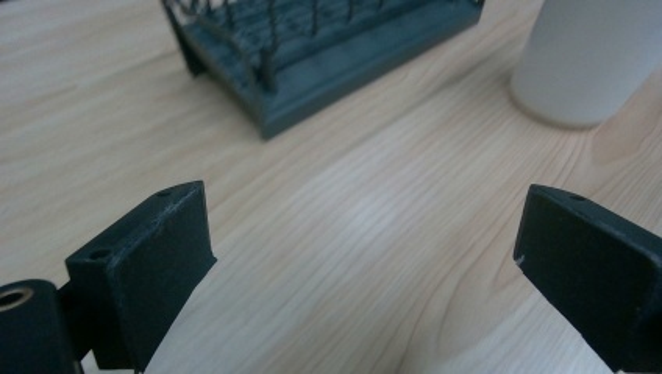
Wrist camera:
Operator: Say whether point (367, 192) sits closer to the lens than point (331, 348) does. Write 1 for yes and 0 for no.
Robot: 0
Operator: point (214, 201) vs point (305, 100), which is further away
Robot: Point (305, 100).
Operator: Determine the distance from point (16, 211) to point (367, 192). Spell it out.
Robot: Seven inches.
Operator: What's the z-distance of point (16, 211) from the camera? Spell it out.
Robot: Seven inches.
